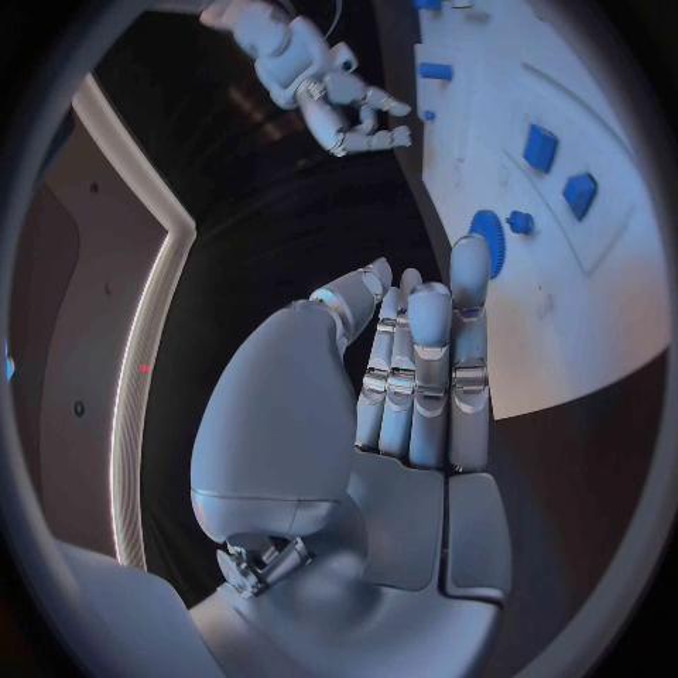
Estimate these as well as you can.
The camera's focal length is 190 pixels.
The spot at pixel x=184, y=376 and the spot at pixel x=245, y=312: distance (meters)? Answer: 0.411 m
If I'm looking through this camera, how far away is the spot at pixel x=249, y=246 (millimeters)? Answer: 919 mm
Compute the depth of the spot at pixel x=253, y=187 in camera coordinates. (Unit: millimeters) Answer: 1030 mm
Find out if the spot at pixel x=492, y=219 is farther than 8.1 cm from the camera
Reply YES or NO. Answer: YES
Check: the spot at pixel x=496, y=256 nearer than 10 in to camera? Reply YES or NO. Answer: YES
